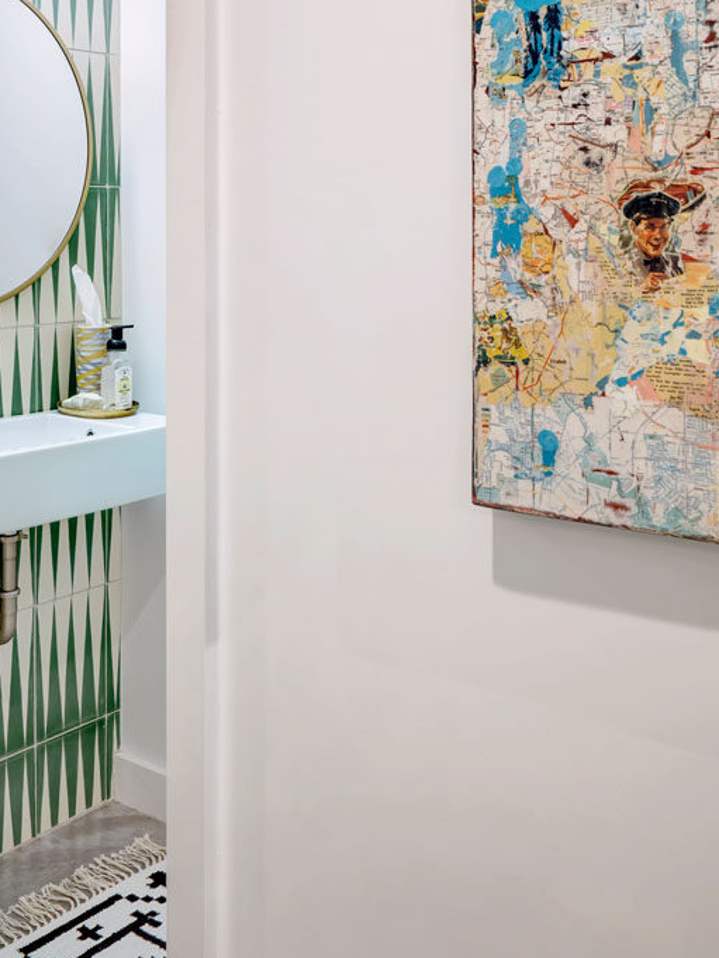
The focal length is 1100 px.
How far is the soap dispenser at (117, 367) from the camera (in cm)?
266.6
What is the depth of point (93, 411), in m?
2.637
